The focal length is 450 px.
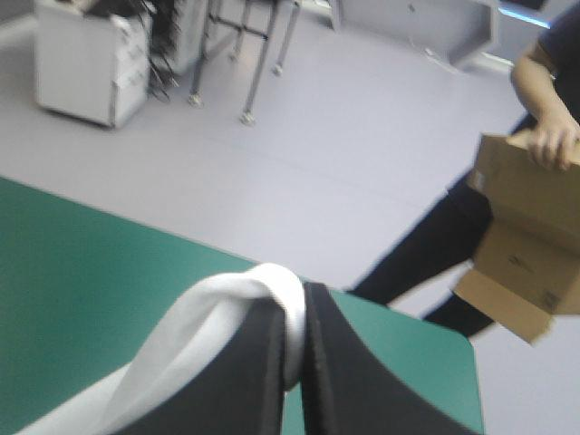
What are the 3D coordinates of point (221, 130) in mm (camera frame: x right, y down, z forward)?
(-381, -369, 2521)

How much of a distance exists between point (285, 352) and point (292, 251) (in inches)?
71.69

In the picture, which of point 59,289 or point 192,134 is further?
point 192,134

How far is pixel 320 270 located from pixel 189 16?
69.43 inches

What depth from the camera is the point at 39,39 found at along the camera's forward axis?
80.05 inches

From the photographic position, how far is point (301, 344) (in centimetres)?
10.0

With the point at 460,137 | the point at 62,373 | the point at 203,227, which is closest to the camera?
the point at 62,373

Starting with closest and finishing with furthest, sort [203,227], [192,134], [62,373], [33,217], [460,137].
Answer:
[62,373] < [33,217] < [203,227] < [192,134] < [460,137]

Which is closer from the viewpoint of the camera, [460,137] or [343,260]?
[343,260]

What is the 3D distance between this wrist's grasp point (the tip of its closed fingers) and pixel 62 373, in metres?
0.542

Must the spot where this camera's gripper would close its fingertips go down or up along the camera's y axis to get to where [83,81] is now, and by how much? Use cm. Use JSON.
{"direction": "up", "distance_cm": 57.6}

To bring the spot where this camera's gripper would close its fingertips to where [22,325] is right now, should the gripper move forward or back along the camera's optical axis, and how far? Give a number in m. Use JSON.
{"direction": "forward", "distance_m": 0.460}

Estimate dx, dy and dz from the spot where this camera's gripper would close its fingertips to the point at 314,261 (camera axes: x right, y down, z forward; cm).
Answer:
(10.8, 24.3, 177.2)

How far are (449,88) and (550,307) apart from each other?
11.526 feet

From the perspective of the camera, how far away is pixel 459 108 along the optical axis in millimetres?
3724

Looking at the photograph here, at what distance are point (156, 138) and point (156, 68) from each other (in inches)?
22.46

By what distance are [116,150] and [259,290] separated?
2.213 meters

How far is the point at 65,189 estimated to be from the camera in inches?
73.11

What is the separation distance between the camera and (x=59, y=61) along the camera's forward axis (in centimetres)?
208.4

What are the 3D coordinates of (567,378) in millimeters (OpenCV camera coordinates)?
(1164, 761, 1885)

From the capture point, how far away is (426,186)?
2.624 metres

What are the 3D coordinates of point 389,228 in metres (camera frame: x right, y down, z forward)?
(0.494, 0.160, 2.211)

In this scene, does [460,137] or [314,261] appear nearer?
[314,261]

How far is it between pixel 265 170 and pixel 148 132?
0.637 meters

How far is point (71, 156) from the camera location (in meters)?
2.031

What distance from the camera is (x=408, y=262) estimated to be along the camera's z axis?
4.293 feet

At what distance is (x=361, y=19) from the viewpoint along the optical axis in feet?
13.599
